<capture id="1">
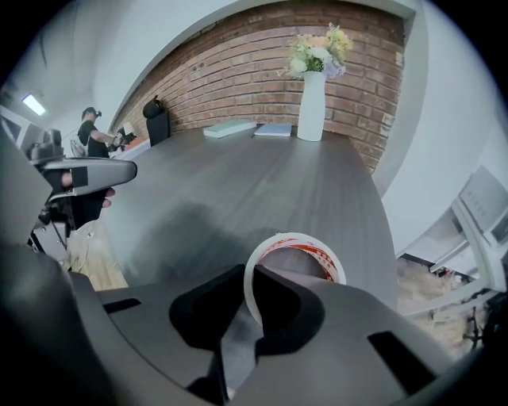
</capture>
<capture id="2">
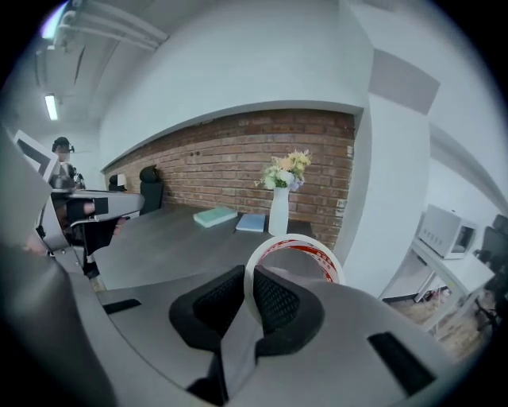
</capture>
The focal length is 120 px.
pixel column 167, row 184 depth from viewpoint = 102.9 cm
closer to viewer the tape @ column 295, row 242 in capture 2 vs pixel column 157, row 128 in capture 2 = the tape @ column 295, row 242 in capture 2
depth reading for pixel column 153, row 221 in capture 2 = 64.1 cm
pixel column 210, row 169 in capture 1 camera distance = 26.8 cm
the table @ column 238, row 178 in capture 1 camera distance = 23.0 cm
